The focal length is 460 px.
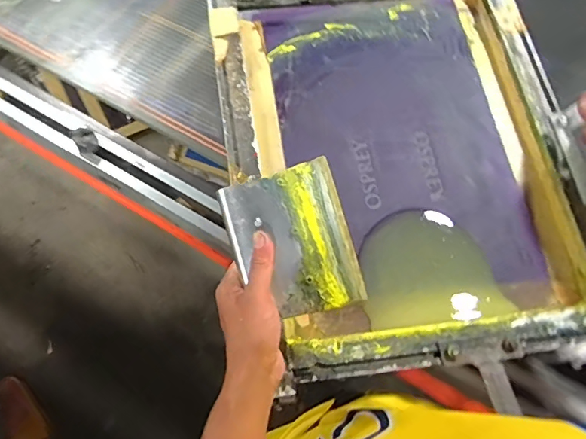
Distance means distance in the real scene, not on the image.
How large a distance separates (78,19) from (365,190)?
66.5 cm

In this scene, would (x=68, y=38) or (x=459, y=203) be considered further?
(x=68, y=38)

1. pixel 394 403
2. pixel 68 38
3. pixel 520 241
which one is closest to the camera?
pixel 394 403

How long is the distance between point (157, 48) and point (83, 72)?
0.475ft

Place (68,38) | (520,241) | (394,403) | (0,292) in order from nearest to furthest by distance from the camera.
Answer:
(394,403) → (520,241) → (68,38) → (0,292)

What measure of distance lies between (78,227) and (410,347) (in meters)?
1.335

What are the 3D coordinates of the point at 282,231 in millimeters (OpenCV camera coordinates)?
(-11, 11, 439)

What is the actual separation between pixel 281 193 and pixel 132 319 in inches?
46.03

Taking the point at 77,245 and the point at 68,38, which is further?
the point at 77,245

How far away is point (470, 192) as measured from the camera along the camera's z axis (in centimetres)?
59.9

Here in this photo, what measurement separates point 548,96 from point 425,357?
364 millimetres

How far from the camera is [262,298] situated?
41.3cm

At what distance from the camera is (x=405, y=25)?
25.96 inches

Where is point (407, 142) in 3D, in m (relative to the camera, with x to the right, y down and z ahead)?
(0.145, -0.100, 0.606)

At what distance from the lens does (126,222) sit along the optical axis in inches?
60.46

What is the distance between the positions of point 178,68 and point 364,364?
1.987 feet

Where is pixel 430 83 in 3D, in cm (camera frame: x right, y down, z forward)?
(18.2, -18.5, 63.4)

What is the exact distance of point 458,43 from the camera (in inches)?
25.65

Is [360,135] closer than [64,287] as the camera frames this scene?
Yes

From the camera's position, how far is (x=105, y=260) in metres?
1.500

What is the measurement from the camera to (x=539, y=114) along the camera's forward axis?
0.607m

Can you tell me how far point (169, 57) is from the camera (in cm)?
82.7

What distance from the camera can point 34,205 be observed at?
5.031ft
